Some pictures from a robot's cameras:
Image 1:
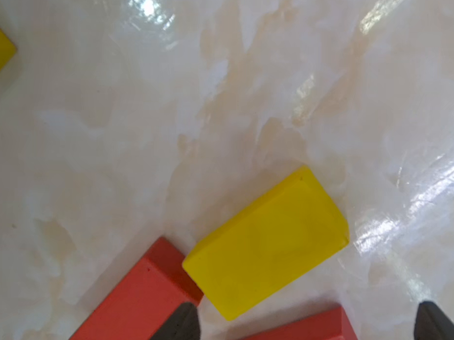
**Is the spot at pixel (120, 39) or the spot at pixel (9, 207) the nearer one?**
Pretty sure it's the spot at pixel (120, 39).

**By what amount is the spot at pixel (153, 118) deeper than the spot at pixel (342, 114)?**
Roughly 27 mm.

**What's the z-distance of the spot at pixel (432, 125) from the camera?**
It's roughly 108 mm from the lens.

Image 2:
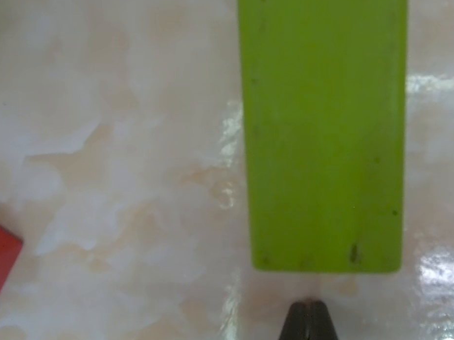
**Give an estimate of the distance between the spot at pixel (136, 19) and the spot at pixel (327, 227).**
~71 mm

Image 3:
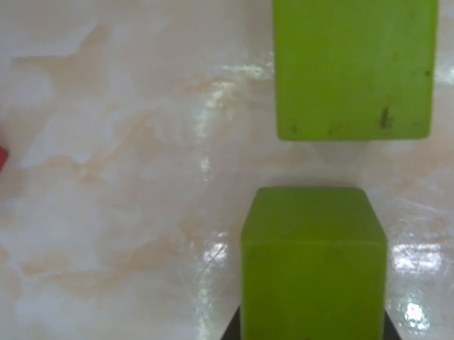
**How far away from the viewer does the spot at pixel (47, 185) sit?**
Its depth is about 114 mm.

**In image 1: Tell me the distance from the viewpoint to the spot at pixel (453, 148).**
Roughly 108 mm.

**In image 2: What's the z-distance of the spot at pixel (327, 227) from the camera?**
Roughly 63 mm from the viewpoint.

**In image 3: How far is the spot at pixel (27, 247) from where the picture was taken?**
The depth is 123 mm.

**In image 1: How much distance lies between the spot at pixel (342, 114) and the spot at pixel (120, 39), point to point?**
Looks like 91 mm.

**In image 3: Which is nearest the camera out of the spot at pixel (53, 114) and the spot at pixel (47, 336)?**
The spot at pixel (53, 114) is nearer the lens.

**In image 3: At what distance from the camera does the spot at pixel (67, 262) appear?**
The spot at pixel (67, 262) sits about 121 mm away.

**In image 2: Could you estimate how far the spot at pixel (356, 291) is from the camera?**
The depth is 93 mm.

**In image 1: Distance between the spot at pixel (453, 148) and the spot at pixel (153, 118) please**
Best guess: 121 mm.

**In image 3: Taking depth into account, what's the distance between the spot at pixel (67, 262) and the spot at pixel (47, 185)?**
I get 24 mm.

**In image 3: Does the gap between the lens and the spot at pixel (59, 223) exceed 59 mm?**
yep

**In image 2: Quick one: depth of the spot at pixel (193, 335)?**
About 114 mm.

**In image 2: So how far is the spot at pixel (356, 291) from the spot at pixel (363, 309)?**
Close to 6 mm.

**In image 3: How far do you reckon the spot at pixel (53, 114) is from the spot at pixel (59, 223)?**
roughly 32 mm

